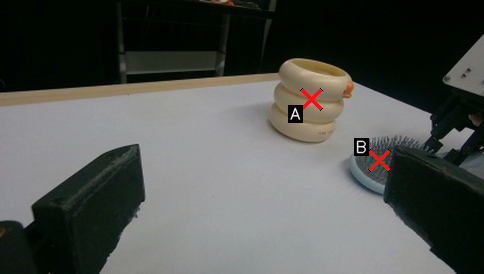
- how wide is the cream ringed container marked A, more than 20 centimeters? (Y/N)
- N
